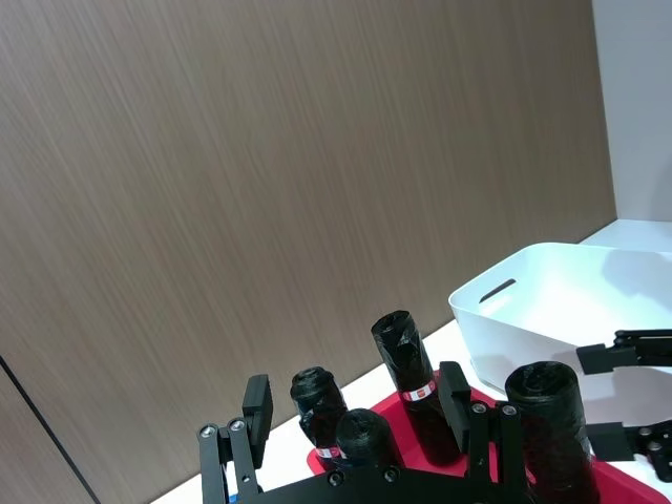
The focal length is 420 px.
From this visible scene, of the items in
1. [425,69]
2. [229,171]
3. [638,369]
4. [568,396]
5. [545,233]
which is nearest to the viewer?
[568,396]

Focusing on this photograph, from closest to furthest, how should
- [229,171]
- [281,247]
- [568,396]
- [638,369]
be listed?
[568,396] → [638,369] → [229,171] → [281,247]

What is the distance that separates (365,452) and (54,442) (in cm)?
38.3

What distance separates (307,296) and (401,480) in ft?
1.49

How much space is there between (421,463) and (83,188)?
0.47 m

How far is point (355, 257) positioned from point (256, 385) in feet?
1.42

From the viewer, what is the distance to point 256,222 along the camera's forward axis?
0.53m

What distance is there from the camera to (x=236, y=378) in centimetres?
53.5

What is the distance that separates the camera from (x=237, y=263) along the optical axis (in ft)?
1.71

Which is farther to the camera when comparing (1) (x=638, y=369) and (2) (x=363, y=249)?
(2) (x=363, y=249)

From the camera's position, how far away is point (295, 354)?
0.57 meters

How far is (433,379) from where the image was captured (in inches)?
16.06

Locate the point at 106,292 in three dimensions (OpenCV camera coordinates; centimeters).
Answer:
(-25.8, 5.1, 46.0)

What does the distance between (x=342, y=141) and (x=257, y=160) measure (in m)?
0.12

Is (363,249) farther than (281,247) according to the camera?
Yes

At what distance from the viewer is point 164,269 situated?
19.08 inches

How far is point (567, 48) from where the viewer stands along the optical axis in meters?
0.70

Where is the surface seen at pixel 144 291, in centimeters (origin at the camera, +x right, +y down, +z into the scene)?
(-22.3, 5.2, 47.7)

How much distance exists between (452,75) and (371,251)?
0.29 meters

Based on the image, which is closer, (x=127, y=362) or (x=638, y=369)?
(x=638, y=369)

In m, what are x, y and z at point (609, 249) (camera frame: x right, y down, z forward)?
(0.341, 0.004, 0.515)

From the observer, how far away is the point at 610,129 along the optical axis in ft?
2.51

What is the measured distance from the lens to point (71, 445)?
455mm
